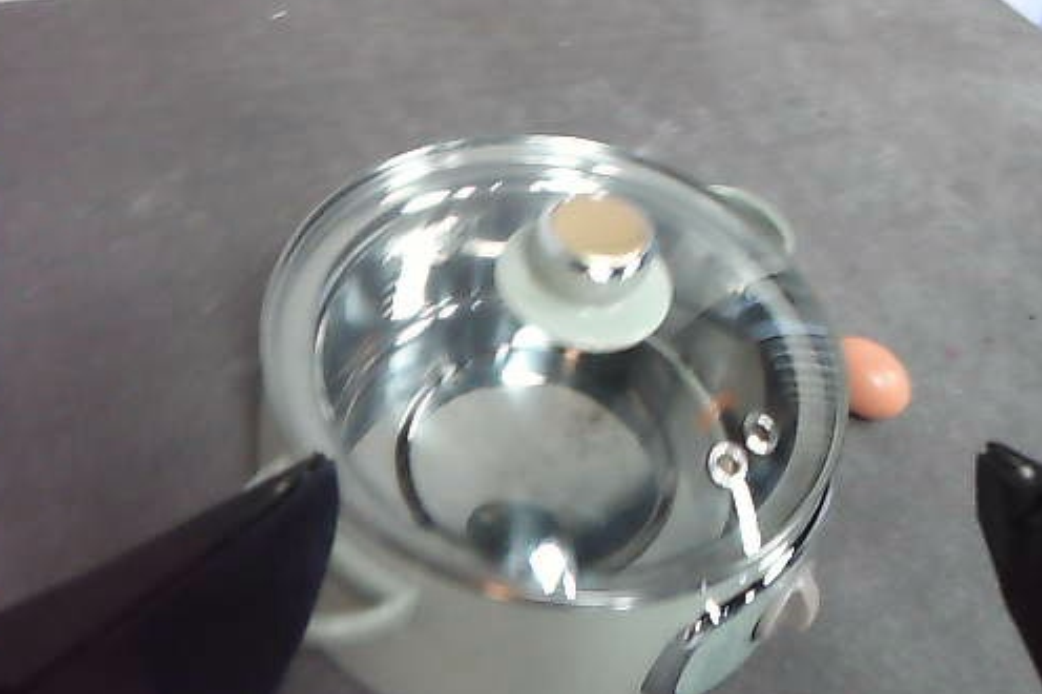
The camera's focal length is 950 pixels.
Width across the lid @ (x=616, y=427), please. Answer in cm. Approx. 23.5 cm
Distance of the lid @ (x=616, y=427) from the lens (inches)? Approx. 20.2 in
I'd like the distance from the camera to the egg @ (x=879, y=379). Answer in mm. Approx. 568 mm
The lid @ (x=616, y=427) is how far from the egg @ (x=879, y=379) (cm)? Approx. 16.5 cm
